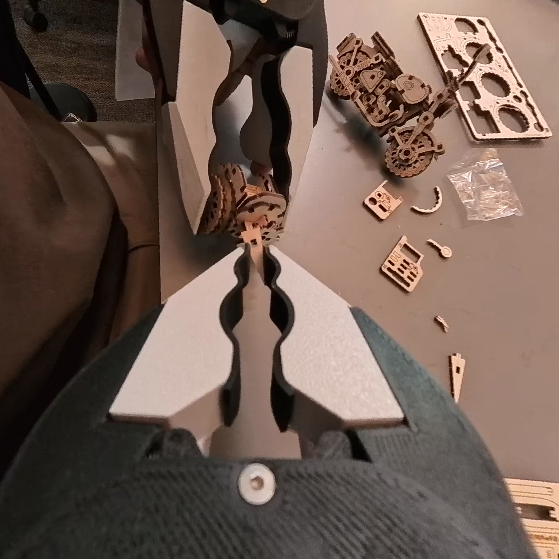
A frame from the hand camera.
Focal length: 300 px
[request] I need to know which is nearer the camera, the built wooden motorcycle seen at (x=390, y=100) or pixel (x=530, y=10).
[A] the built wooden motorcycle seen at (x=390, y=100)
[B] pixel (x=530, y=10)
[reply] [A] the built wooden motorcycle seen at (x=390, y=100)
[request] I need to know which is nearer the camera, pixel (x=456, y=126) or the sub-assembly seen at (x=241, y=200).
[A] the sub-assembly seen at (x=241, y=200)
[B] pixel (x=456, y=126)
[reply] [A] the sub-assembly seen at (x=241, y=200)
[request] I need to know which is nearer the camera, pixel (x=144, y=333) or pixel (x=239, y=22).
[A] pixel (x=144, y=333)
[B] pixel (x=239, y=22)
[reply] [A] pixel (x=144, y=333)
[request] I need to know which is nearer the camera, pixel (x=345, y=179) or pixel (x=184, y=427).
[A] pixel (x=345, y=179)
[B] pixel (x=184, y=427)
[reply] [B] pixel (x=184, y=427)
